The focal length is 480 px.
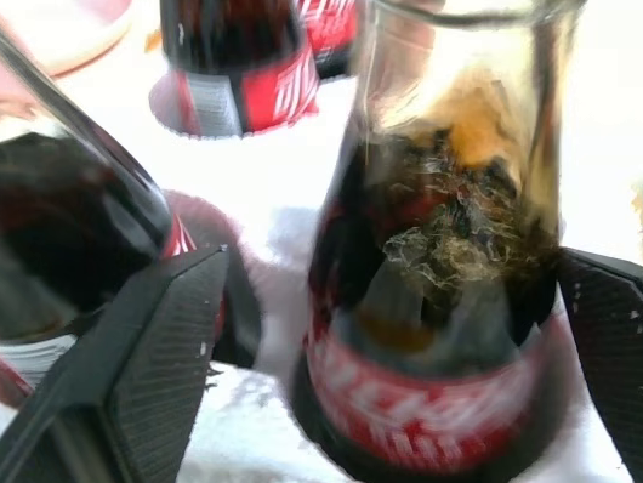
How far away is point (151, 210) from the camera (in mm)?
116

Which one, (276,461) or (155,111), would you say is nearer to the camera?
(276,461)

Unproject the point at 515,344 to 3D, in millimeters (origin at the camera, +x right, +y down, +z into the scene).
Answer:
(36, 19, 89)

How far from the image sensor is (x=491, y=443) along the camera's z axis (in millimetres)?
95

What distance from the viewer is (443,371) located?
87 millimetres

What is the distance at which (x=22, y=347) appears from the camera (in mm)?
105

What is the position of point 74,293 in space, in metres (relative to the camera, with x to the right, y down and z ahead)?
(-0.051, 0.011, 0.103)

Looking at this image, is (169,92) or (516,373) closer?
(516,373)

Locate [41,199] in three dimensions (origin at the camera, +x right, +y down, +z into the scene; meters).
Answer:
(-0.054, -0.008, 0.094)

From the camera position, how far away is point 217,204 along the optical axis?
0.156m

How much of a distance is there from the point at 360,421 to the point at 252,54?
4.88 inches

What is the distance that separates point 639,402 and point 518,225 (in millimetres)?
32

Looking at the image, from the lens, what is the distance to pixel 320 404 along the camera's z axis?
107 mm

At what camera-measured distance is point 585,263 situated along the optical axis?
3.46 inches

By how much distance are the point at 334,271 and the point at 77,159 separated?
56 millimetres

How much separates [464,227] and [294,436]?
5.8 centimetres

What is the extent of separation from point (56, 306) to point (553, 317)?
0.335 ft

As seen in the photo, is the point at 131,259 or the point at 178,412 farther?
the point at 131,259

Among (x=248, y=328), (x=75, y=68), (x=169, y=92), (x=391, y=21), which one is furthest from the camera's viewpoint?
(x=75, y=68)

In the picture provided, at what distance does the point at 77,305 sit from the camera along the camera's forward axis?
0.104 meters

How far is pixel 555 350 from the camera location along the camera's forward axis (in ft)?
0.323

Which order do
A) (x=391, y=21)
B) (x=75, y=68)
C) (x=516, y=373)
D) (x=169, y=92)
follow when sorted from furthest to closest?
1. (x=75, y=68)
2. (x=169, y=92)
3. (x=516, y=373)
4. (x=391, y=21)

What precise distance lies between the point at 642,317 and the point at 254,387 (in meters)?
0.080
